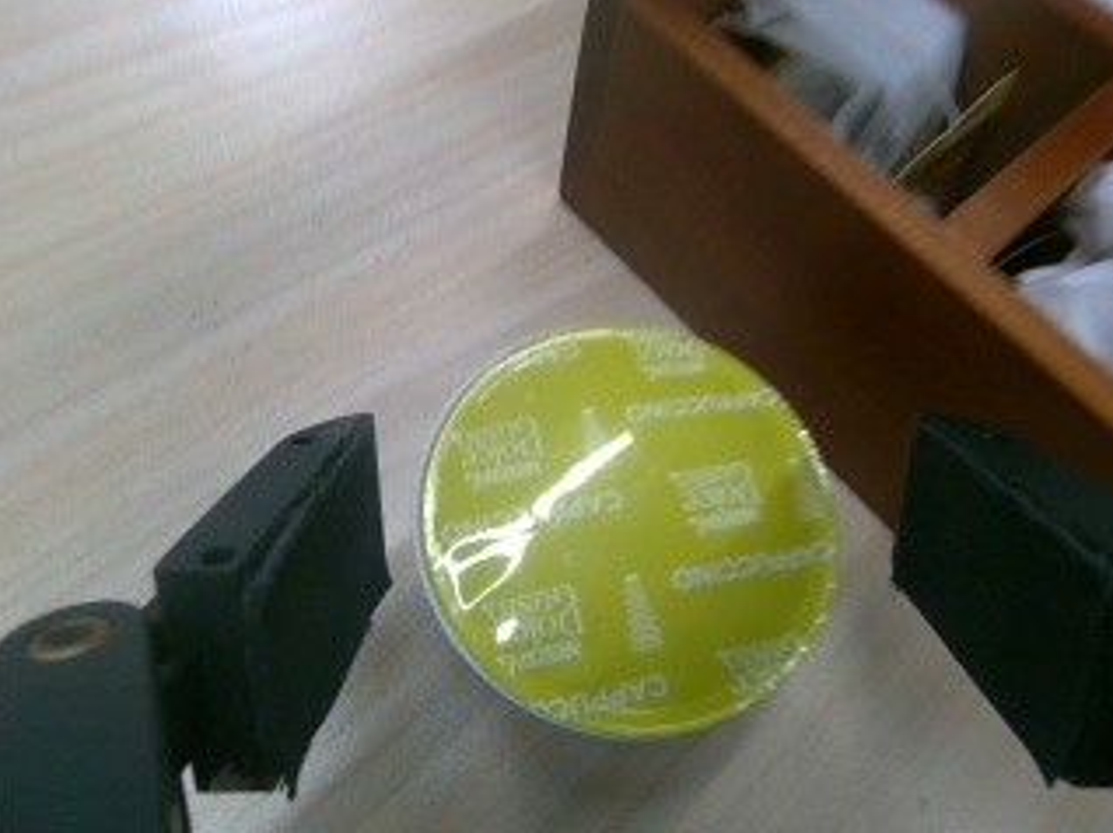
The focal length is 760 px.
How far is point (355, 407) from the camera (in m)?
0.14
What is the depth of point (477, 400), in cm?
9.1
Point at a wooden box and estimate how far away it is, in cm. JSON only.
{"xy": [841, 281], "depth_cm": 11.2}
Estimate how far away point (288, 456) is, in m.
0.08
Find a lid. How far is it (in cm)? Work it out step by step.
Pixel: (624, 505)
Endpoints: (421, 532), (834, 532)
Apparent size = 834 - 421 = 413 px
True size: about 4.7 cm
Distance from the camera = focal length * true size / apparent size = 760 * 4.7 / 413 = 8.6 cm
